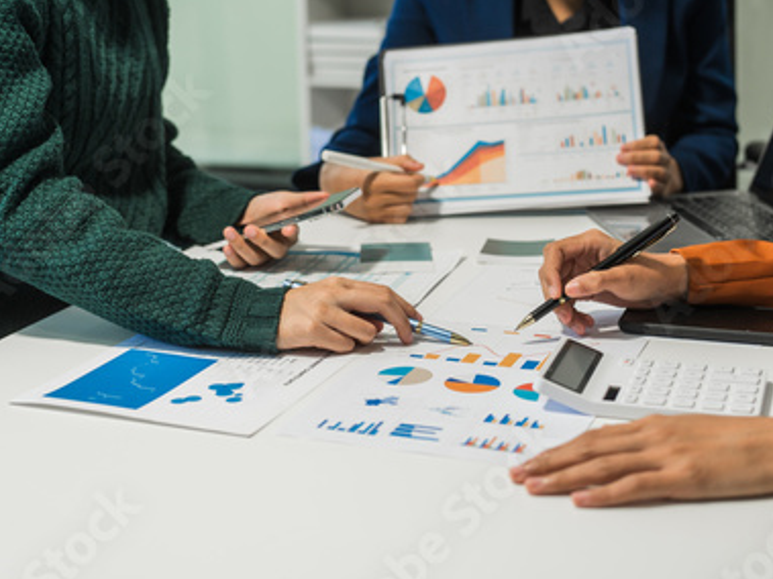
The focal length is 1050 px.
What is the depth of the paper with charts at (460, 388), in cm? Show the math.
Endpoints: (312, 395), (601, 420)
True size: about 25.9 cm
Size in pixels = sqrt((601 - 312)^2 + (420 - 395)^2) = 290 px
Depth = focal length * true size / size in pixels = 1050 * 25.9 / 290 = 93.8 cm
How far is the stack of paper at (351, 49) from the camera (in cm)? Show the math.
Endpoints: (307, 34), (383, 34)
True size: about 23.6 cm
Size in pixels = 383 - 307 = 76 px
Depth = focal length * true size / size in pixels = 1050 * 23.6 / 76 = 326.1 cm
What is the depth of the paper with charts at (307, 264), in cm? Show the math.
Endpoints: (188, 255), (464, 255)
True size: about 36.6 cm
Size in pixels = 464 - 188 = 276 px
Depth = focal length * true size / size in pixels = 1050 * 36.6 / 276 = 139.2 cm
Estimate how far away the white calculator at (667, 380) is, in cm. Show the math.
Endpoints: (541, 371), (766, 408)
True size: about 20.1 cm
Size in pixels = sqrt((766 - 541)^2 + (408 - 371)^2) = 228 px
Depth = focal length * true size / size in pixels = 1050 * 20.1 / 228 = 92.6 cm
